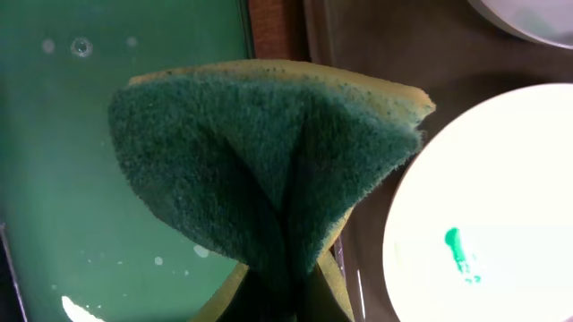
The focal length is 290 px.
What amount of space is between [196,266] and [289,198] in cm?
14.8

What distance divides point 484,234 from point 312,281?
17.4cm

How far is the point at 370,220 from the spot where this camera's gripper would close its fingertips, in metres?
0.11

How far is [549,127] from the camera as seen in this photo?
18.0cm

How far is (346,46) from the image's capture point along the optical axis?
179 mm

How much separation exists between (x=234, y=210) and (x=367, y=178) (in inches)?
1.26

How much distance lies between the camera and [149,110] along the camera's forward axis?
65mm

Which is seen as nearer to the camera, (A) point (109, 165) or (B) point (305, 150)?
(B) point (305, 150)

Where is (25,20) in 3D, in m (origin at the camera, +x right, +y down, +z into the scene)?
(-0.156, -0.085, 0.172)

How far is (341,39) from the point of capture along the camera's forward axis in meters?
0.18

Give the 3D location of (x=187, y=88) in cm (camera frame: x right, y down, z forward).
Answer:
(-2.2, -1.6, 6.3)

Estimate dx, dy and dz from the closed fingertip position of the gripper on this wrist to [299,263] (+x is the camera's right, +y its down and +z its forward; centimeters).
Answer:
(0.4, -0.9, -2.4)

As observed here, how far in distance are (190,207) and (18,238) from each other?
0.641ft

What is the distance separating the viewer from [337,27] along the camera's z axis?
0.18m

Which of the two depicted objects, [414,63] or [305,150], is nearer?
[305,150]

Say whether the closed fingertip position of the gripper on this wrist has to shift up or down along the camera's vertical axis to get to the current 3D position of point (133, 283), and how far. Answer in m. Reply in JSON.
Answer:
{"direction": "down", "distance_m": 0.048}

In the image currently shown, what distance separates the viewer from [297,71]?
0.215 feet

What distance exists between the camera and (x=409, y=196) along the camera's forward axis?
7.23 inches

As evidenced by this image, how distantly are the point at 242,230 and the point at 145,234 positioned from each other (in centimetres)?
14.7

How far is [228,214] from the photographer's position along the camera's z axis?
2.76 inches

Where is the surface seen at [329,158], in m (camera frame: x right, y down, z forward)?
(0.009, -0.001, 0.065)

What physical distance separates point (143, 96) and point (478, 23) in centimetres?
20.0

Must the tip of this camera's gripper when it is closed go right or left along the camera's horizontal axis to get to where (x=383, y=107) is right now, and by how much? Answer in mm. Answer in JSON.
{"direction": "right", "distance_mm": 22}

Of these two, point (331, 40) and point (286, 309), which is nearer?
point (286, 309)

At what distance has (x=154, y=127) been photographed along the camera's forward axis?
66 mm
